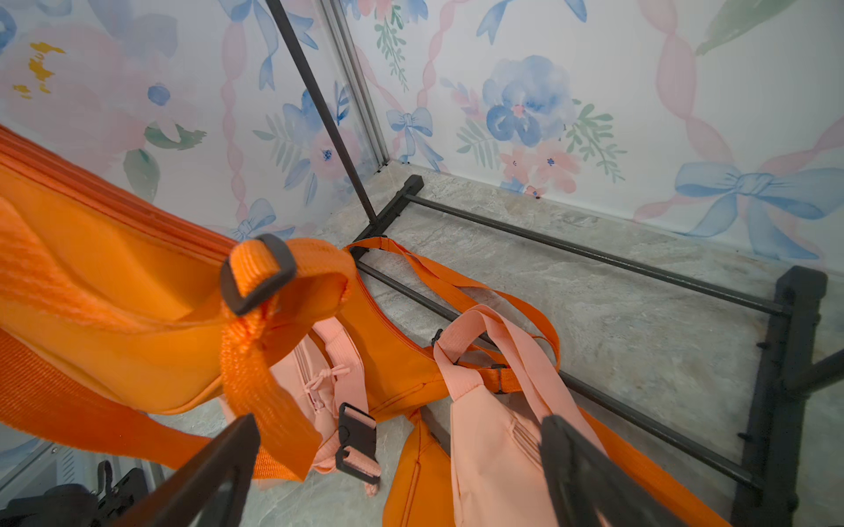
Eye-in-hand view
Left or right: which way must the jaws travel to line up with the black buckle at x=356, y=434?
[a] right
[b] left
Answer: b
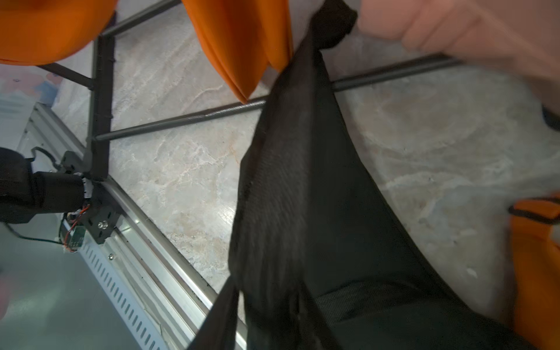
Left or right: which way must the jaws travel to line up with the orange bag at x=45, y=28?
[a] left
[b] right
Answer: a
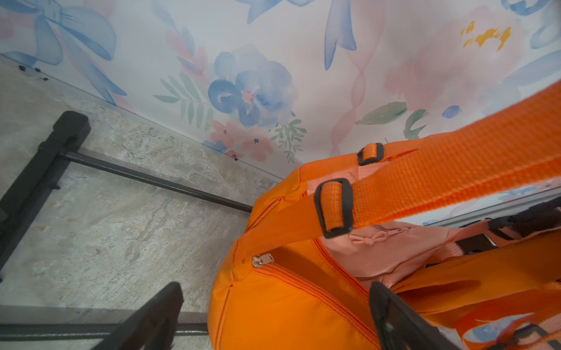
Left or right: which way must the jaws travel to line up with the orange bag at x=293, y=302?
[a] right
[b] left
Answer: a
